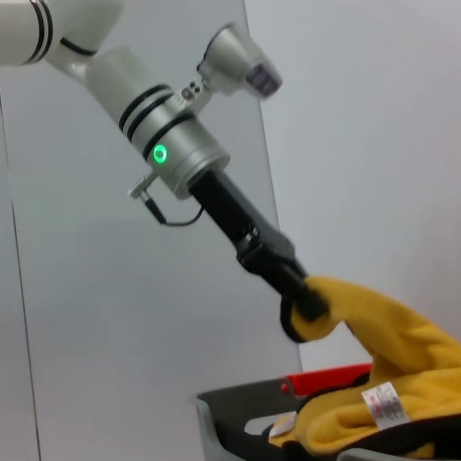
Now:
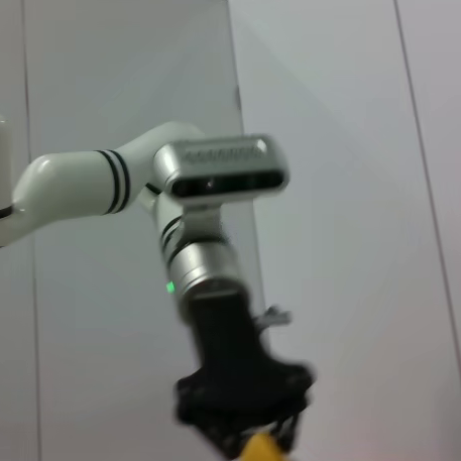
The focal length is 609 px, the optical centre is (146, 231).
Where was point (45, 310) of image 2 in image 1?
[17, 208]
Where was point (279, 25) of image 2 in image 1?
out of view
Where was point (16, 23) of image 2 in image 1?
out of view
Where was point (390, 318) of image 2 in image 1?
[410, 187]
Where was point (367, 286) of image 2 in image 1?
[383, 155]
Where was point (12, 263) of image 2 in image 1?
out of view
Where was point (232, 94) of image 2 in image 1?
out of view
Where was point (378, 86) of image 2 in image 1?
out of view
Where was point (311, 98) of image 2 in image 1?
out of view
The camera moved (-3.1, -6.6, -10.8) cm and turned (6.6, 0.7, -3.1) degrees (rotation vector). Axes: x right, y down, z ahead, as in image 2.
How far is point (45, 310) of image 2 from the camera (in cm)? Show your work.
In image 1: (17, 208)
Lens distortion: small
Corrected for the turn = (17, 208) rotated by (-6.6, -0.7, 3.1) degrees = (9, 271)
Disparity in y = 271 − 310 = -39 px
Pixels from centre = 271 − 231 = 40 px
Depth = (focal length × move down − pixels from centre × move ahead) ÷ disparity = (609 × (-6.6) − 40 × (-10.8)) ÷ (-39) = (-4019.4 − (-432)) ÷ (-39) = -3587.4 ÷ (-39) = 92.0 cm
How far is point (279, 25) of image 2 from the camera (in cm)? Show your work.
In image 1: out of view, so can't triangulate
Depth ≈ 106.4 cm
